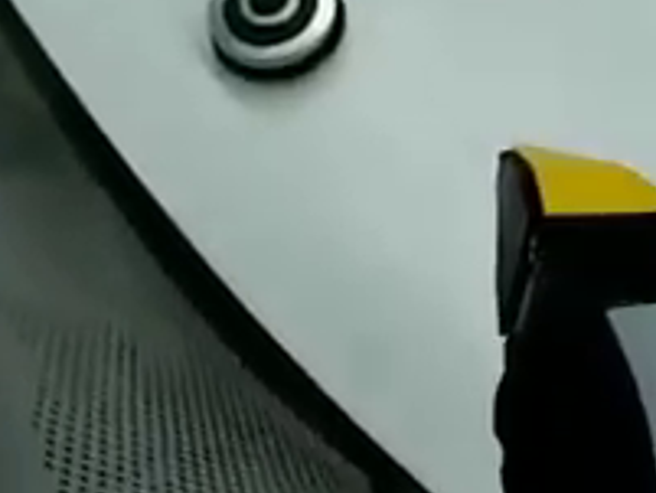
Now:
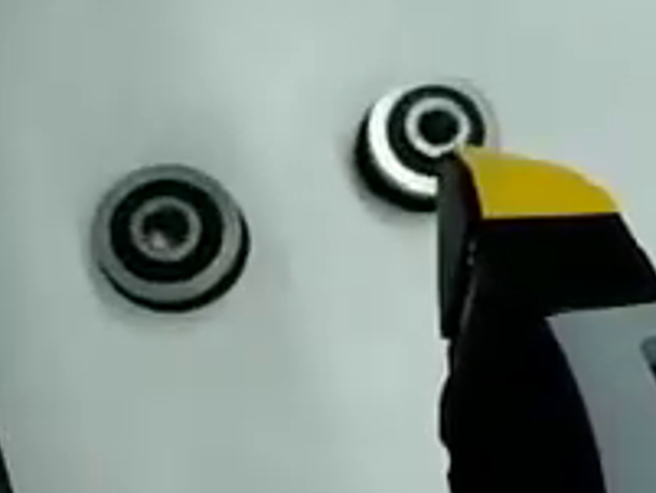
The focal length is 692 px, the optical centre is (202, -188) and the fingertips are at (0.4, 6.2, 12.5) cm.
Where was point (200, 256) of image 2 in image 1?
[304, 13]
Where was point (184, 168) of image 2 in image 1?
out of view
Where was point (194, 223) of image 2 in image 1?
out of view
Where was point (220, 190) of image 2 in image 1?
out of view
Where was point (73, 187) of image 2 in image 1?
[181, 16]
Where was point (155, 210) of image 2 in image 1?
out of view
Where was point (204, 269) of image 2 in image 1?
[310, 23]
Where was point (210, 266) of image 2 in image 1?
[314, 19]
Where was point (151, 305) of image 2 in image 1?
[277, 74]
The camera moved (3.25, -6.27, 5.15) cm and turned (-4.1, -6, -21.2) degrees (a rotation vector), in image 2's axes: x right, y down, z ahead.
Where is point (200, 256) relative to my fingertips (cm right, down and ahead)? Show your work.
In image 1: (304, 13)
Lens distortion: too large to triangulate
Estimated depth ~ 15.9 cm
Right of the camera ~ 0.0 cm
Down from the camera ~ 12.0 cm
From the fingertips = (right, down, depth) - fingertips = (0.0, 12.0, 15.9) - (0.4, 6.2, 12.5) = (-0.4, 5.8, 3.4) cm
Between the fingers? no
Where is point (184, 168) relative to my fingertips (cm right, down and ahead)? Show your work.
In image 1: out of view, so can't triangulate
Estimated depth ~ 18.0 cm
Right of the camera ~ -0.5 cm
Down from the camera ~ 10.2 cm
From the fingertips = (right, down, depth) - fingertips = (-0.5, 10.2, 18.0) - (0.4, 6.2, 12.5) = (-0.9, 4.0, 5.5) cm
Between the fingers? no
